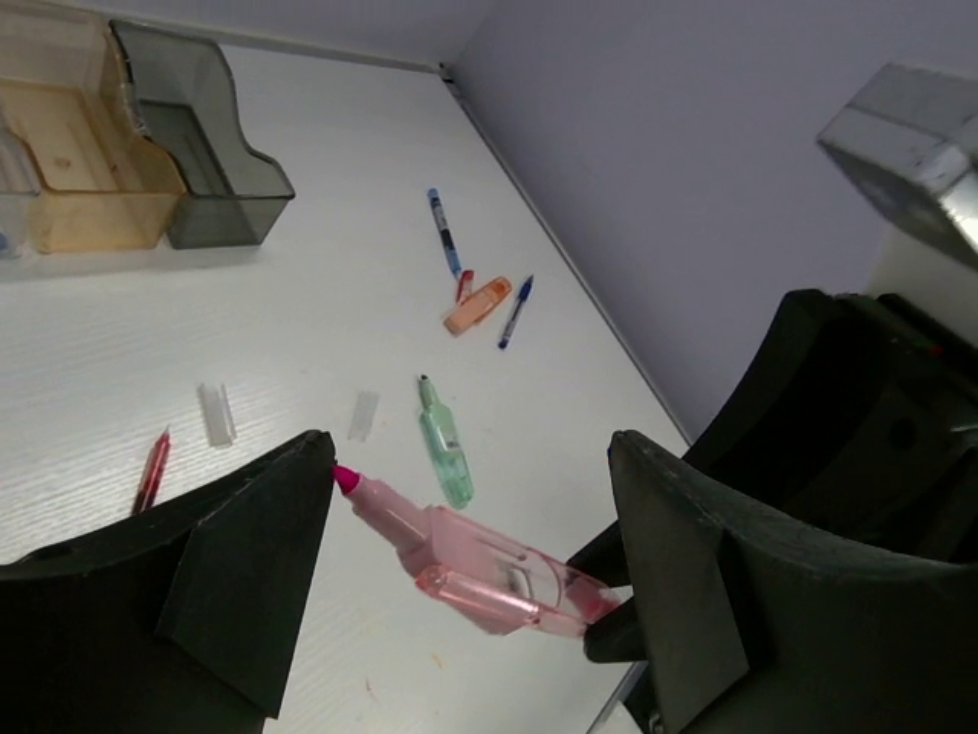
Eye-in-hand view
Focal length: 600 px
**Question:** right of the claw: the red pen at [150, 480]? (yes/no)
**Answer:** no

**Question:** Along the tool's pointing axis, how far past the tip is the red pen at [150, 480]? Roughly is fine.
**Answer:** Estimated 90 millimeters.

